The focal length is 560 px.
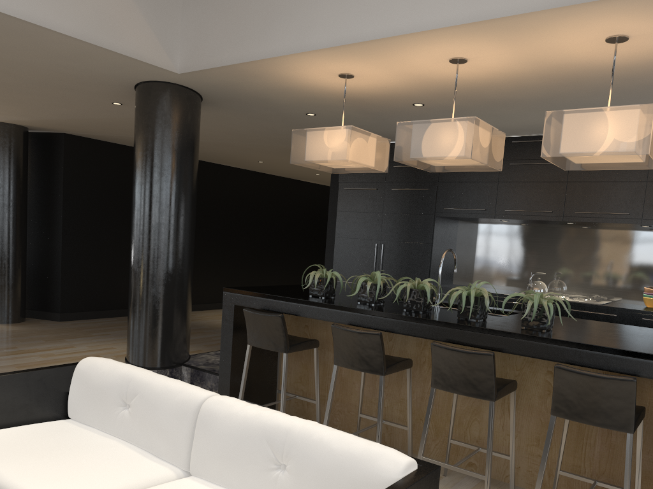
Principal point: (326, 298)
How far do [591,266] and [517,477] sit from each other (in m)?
3.50

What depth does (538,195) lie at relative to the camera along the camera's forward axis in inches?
233

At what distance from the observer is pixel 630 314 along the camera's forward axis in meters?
5.45

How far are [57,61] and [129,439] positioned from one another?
3.35 m

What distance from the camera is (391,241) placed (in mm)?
6981

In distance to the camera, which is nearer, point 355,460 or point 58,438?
point 355,460

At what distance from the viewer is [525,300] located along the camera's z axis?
133 inches

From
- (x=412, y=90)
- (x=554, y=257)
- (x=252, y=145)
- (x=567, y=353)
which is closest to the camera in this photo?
(x=567, y=353)

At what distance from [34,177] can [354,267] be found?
16.1 ft

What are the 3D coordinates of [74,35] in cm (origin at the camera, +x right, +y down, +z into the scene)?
(-171, -180, 384)

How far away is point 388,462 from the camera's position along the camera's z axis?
73.3 inches

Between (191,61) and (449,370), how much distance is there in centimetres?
316

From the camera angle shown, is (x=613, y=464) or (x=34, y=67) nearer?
(x=613, y=464)

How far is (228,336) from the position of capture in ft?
14.2

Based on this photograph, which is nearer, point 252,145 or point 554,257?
point 554,257

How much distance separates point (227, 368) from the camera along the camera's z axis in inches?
171

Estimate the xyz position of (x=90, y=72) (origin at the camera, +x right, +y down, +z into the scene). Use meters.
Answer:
(-1.97, -1.89, 4.70)

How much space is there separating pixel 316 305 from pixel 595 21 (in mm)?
2278

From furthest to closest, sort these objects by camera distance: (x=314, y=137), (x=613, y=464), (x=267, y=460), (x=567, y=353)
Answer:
(x=314, y=137) > (x=613, y=464) > (x=567, y=353) > (x=267, y=460)

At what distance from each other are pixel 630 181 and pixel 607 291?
4.34 ft

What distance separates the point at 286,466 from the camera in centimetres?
209

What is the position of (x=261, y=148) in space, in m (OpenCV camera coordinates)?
(-0.95, -2.18, 8.16)

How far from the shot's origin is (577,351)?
9.30 feet
